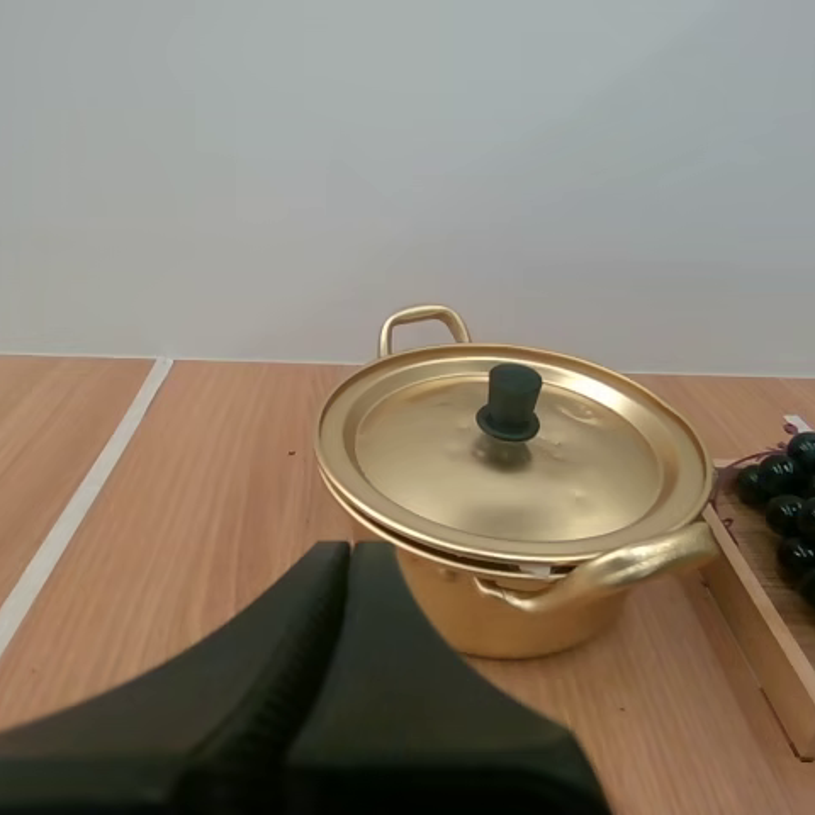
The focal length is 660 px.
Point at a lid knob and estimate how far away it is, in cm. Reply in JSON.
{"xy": [508, 420], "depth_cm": 28.3}
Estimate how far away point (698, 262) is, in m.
0.47
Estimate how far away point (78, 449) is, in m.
0.39
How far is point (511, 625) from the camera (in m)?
0.26
